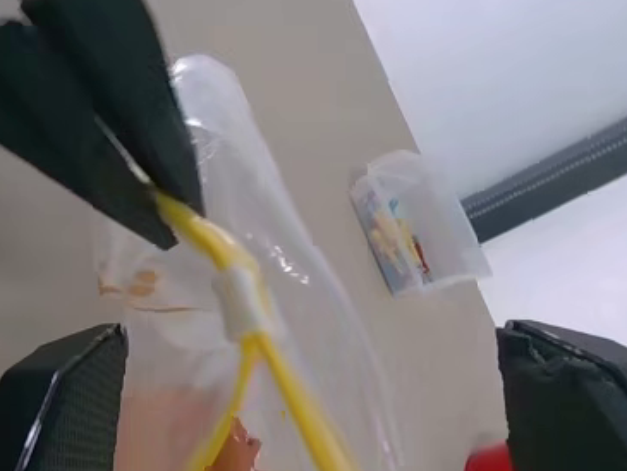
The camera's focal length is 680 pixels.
Question: If I'm looking through this camera, how far away is pixel (572,243), in cm?
Answer: 80.8 centimetres.

Question: Could you figure out which of pixel (519,238) and pixel (600,470) is farther away?
Answer: Pixel (519,238).

Question: Depth check: which is nearer the camera, pixel (550,105) or pixel (117,385)?
Answer: Pixel (117,385).

Question: From the camera's point of view, is pixel (574,406) more than 6 centimetres away? Reply YES or NO.
Answer: YES.

Question: Report the depth value at pixel (2,131). In cm, please.
Answer: 11.5 centimetres.

Question: How far do you reckon pixel (2,131) is from pixel (519,238), in cm?
Answer: 78.6 centimetres.

